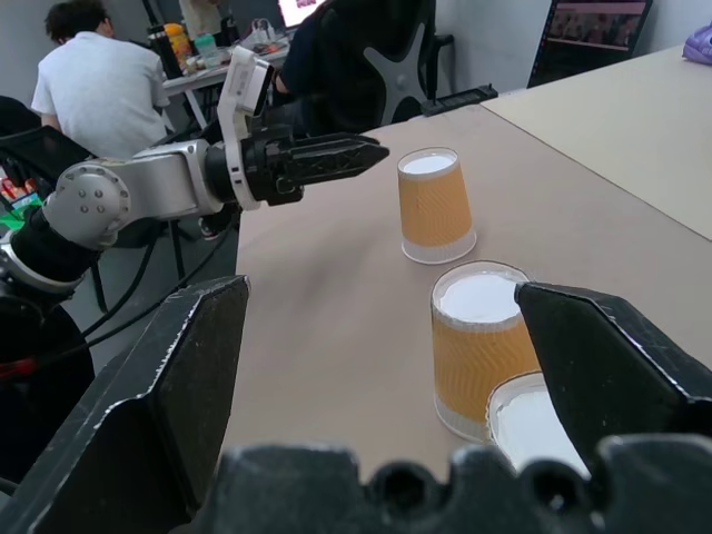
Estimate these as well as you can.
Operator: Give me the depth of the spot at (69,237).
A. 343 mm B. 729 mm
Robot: A.
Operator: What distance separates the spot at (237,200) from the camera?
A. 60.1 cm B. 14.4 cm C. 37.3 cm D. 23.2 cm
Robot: C.
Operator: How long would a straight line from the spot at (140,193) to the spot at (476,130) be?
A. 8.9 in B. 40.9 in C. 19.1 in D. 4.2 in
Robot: C.
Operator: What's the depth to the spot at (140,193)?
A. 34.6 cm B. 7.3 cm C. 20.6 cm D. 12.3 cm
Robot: A.
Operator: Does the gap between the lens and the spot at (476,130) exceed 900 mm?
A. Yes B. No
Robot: B.
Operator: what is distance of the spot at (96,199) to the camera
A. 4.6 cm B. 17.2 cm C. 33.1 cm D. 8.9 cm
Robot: C.
